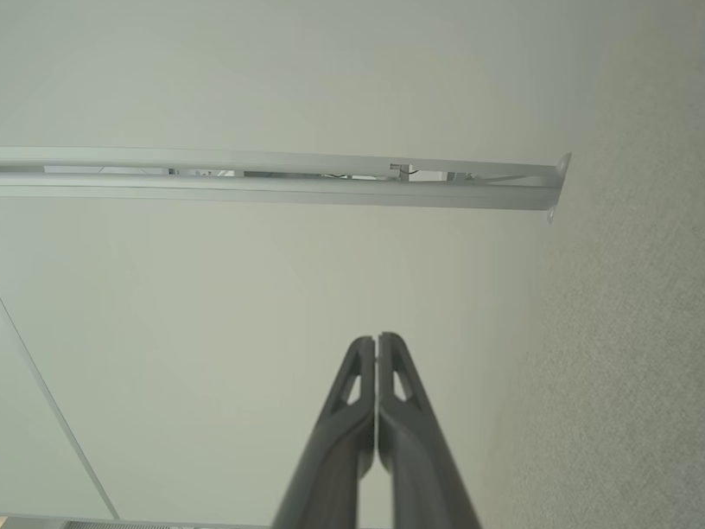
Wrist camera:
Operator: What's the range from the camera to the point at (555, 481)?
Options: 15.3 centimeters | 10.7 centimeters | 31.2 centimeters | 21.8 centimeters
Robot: 31.2 centimeters
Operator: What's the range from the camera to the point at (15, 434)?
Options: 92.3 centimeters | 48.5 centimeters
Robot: 92.3 centimeters
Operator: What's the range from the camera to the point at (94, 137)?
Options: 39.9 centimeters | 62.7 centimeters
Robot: 62.7 centimeters
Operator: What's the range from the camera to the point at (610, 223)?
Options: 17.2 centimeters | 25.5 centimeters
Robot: 25.5 centimeters
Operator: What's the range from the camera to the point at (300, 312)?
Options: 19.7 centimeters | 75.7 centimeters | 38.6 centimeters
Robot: 75.7 centimeters
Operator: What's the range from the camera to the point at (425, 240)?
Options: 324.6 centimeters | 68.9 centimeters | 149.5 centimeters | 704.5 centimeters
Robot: 68.9 centimeters
